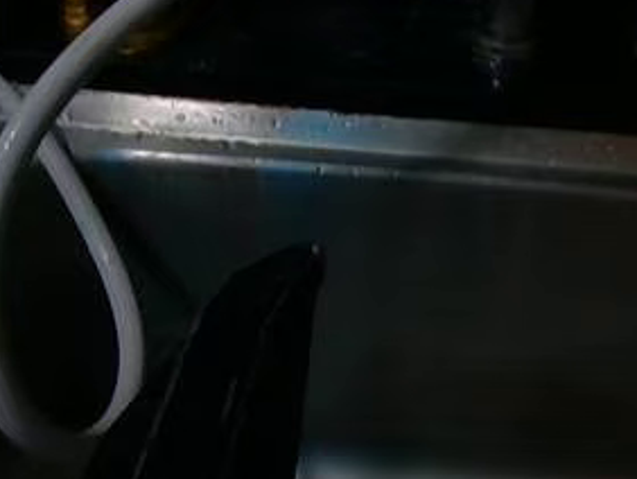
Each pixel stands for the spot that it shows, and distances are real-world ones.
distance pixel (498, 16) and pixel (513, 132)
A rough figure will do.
2 in.
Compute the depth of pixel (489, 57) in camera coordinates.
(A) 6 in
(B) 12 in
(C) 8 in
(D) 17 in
(D) 17 in
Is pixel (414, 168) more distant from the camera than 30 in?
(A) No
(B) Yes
(A) No
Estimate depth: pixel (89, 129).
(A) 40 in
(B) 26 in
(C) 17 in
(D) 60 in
(C) 17 in
